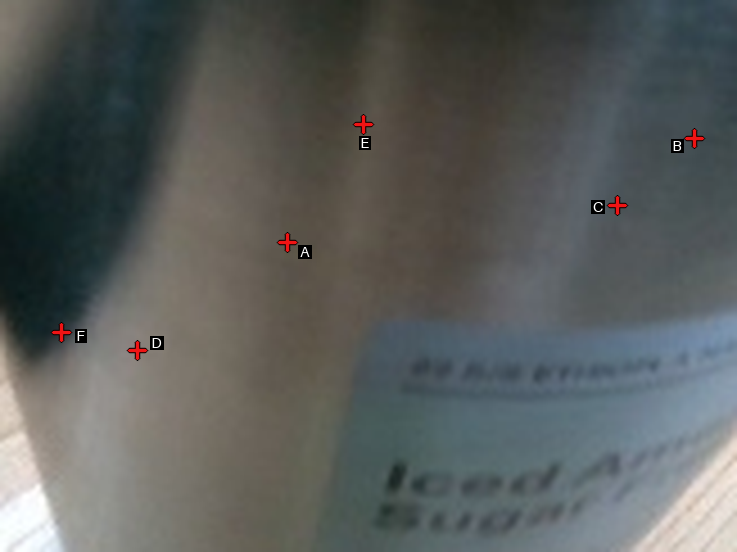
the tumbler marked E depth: 0.039 m
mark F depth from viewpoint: 0.063 m
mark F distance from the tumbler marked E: 0.032 m
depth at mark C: 0.047 m
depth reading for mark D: 0.058 m
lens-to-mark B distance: 0.046 m
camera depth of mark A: 0.046 m
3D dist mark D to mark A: 0.017 m
